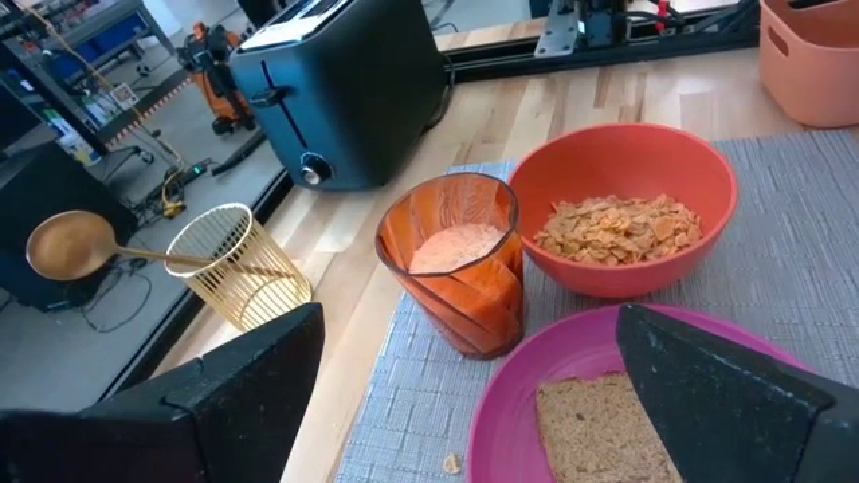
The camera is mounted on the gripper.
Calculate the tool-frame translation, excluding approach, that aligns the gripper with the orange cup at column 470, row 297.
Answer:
Right 0.4 inches / down 2.4 inches
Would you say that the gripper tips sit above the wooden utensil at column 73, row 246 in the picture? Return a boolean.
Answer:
False
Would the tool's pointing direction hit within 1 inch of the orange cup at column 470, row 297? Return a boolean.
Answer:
False
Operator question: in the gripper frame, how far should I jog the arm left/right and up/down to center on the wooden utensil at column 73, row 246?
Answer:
Left 10.0 inches / down 1.7 inches
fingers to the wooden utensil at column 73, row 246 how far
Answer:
~12.2 inches
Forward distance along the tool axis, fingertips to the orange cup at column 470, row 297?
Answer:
~5.2 inches
